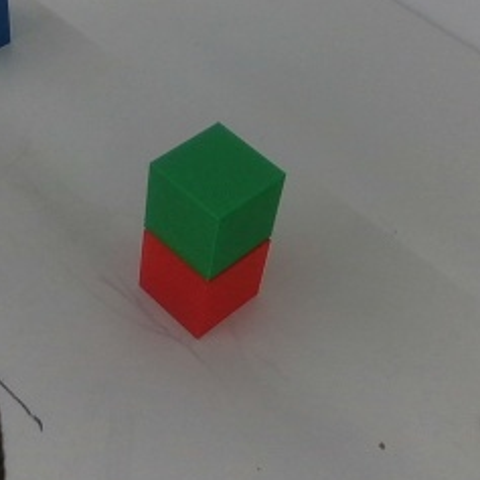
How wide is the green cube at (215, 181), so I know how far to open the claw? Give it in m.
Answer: 0.070
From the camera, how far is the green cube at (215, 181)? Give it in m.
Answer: 0.452
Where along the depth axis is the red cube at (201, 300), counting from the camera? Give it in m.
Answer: 0.486
